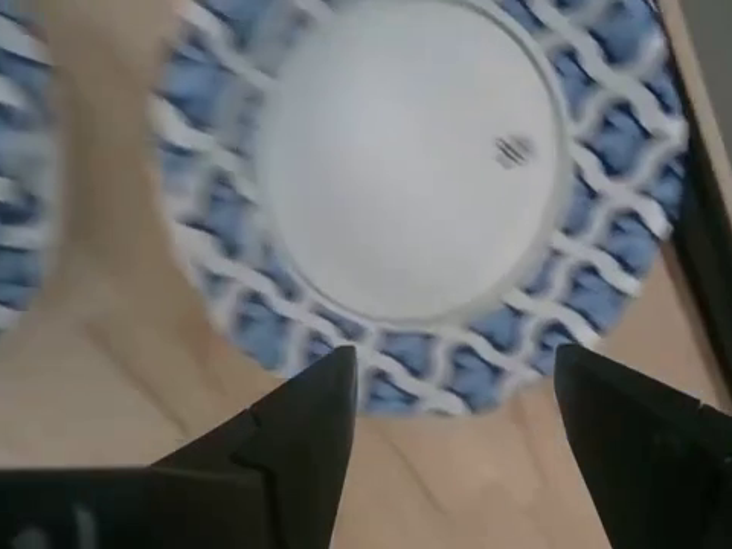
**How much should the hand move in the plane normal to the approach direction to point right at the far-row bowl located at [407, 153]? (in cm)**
1.1 cm to the left / 3.2 cm up

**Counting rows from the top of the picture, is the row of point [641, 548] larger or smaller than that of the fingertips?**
larger

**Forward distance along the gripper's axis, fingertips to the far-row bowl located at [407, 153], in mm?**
111 mm

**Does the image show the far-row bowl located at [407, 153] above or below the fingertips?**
above

